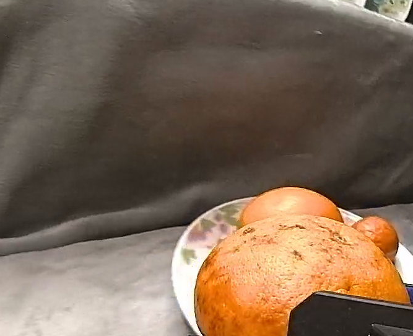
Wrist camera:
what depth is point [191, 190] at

Approx. 31.4 cm

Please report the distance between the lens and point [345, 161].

Approx. 33.5 cm

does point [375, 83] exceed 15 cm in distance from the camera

Yes

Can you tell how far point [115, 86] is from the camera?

Approx. 24.2 cm

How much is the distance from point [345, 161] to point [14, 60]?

Approx. 28.7 cm

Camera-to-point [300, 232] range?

Approx. 10.5 cm

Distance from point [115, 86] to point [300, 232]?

Approx. 17.8 cm

